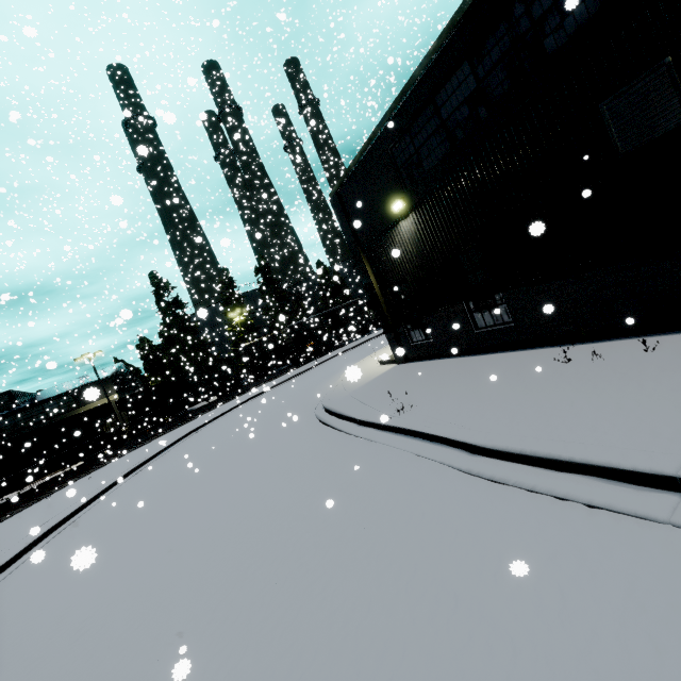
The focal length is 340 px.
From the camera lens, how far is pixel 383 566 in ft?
13.1

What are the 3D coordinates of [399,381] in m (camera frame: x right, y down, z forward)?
(2.02, 1.40, 11.66)

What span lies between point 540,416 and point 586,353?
2857 mm

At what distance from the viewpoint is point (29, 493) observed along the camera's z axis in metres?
24.8

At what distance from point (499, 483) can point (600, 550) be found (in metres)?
1.53

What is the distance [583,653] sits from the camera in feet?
7.89

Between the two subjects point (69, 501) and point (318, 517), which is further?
point (69, 501)

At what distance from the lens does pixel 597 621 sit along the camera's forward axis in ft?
8.39

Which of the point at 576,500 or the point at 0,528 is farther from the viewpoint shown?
the point at 0,528

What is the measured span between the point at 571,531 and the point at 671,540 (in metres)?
0.75

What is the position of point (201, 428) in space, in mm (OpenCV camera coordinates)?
(-9424, 5958, 23109)

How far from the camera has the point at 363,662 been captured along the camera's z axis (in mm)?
3008

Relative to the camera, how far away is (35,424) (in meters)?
36.2

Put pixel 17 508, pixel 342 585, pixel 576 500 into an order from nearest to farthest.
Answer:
pixel 576 500 → pixel 342 585 → pixel 17 508

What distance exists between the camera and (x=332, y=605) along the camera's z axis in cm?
374

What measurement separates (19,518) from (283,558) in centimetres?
1909

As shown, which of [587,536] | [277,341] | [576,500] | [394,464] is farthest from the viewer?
[277,341]

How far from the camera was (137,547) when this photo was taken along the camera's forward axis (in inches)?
299

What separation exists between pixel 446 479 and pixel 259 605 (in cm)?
305

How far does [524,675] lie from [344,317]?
136ft

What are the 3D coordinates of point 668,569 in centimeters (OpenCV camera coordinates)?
(261, 182, 271)

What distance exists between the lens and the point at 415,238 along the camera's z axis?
1139 cm

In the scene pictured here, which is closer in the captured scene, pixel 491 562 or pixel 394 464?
pixel 491 562
